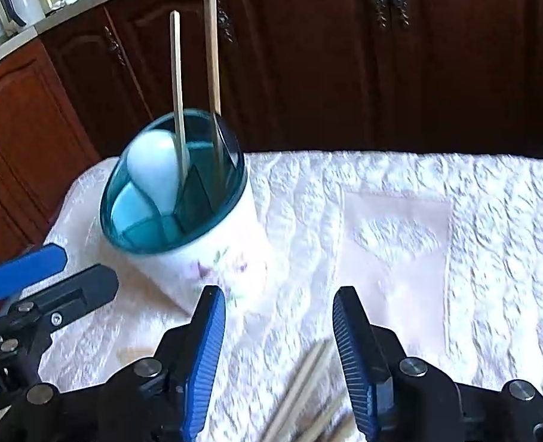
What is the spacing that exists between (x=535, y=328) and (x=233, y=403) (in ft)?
0.789

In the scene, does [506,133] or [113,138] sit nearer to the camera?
[506,133]

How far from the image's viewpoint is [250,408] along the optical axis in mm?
250

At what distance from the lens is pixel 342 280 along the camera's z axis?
0.307 metres

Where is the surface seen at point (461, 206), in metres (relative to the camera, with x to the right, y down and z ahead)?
(0.162, -0.011, 0.286)

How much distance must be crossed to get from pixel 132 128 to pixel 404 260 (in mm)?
1195

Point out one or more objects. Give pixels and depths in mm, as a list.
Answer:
- pale quilted cloth (539, 259): 250 mm
- white spoon (153, 163): 297 mm

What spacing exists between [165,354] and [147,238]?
22.0 centimetres

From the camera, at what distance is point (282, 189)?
0.355 metres

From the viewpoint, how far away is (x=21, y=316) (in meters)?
0.114

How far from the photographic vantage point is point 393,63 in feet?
2.596

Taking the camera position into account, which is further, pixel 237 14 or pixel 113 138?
pixel 113 138

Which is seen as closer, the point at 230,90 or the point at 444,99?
the point at 444,99

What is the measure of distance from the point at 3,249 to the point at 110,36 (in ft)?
2.691

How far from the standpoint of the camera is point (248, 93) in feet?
3.274

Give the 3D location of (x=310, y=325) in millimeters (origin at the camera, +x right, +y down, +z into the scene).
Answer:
(32, 84, 288)

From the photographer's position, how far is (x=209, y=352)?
9.8 centimetres

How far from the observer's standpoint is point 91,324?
1.109 ft
